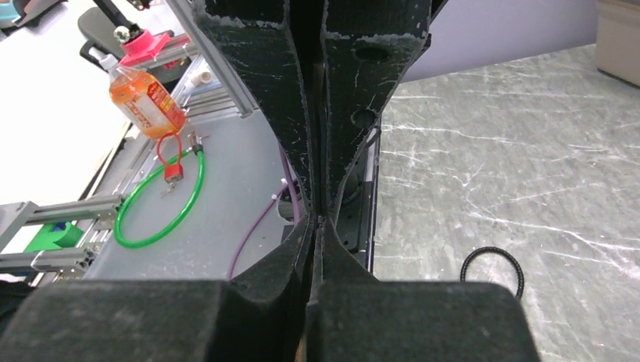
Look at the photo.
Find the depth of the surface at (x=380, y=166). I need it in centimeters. 51.8
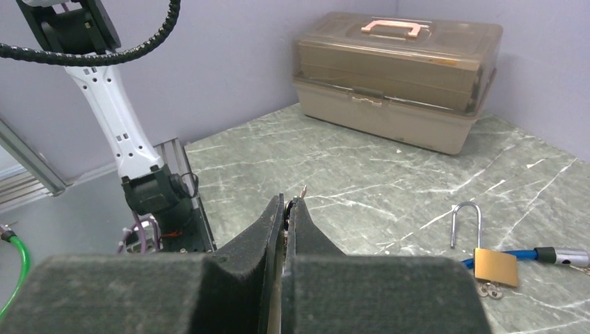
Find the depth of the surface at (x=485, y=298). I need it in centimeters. 43.1
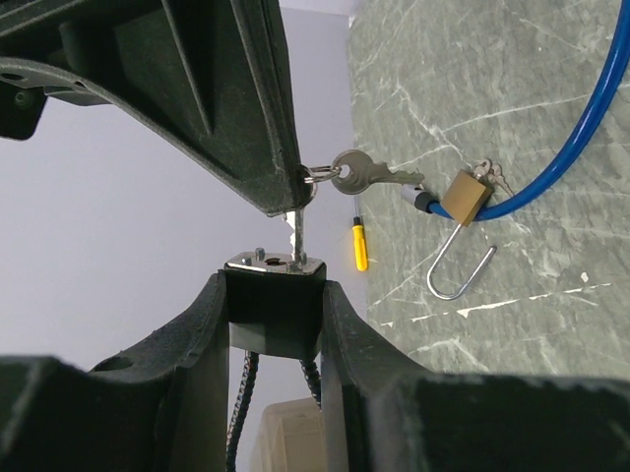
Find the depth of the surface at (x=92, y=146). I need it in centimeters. 69.8
